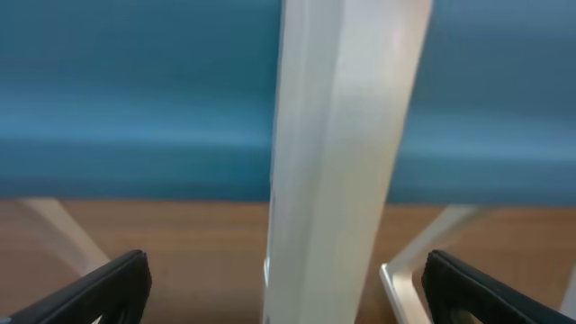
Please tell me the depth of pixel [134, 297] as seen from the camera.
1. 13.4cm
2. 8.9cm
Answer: 2
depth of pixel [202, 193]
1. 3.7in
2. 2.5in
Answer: 1
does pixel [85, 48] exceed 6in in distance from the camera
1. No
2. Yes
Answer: 1
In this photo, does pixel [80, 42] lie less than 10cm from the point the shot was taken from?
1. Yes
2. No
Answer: 1
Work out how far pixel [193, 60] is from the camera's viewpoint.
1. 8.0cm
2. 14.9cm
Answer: 1
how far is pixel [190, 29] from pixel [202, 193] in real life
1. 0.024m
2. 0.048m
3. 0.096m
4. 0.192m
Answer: 2
